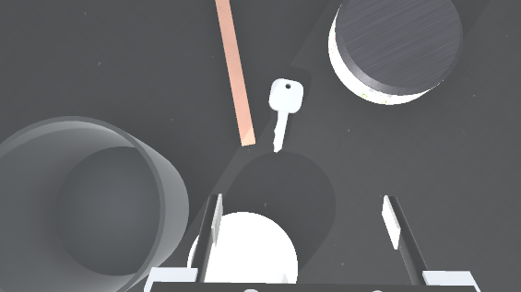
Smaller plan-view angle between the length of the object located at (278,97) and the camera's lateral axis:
79 deg
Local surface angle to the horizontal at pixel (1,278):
90 deg
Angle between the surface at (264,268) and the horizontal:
0 deg
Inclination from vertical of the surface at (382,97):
1 deg
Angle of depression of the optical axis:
82 deg
